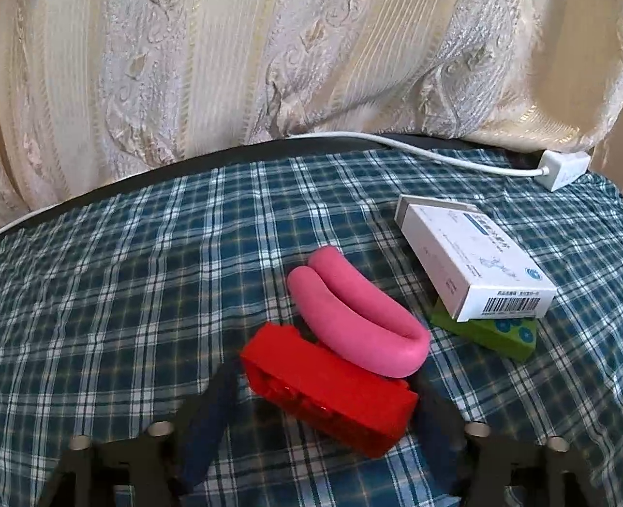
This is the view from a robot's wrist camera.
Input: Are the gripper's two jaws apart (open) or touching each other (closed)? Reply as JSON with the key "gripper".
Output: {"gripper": "open"}
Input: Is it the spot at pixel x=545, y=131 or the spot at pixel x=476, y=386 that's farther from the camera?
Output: The spot at pixel x=545, y=131 is further.
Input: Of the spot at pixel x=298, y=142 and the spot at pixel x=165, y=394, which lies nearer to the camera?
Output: The nearer one is the spot at pixel x=165, y=394.
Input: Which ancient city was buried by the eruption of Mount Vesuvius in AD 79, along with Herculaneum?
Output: Pompeii was buried by that eruption along with Herculaneum.
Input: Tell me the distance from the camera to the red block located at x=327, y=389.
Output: Looks like 9.0 centimeters.
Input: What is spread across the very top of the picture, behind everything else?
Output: Cream patterned fabric
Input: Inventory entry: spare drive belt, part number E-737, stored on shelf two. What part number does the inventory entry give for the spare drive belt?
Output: The part number for the spare drive belt is E-737.
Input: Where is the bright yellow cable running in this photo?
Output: The cable is white, running along the back.
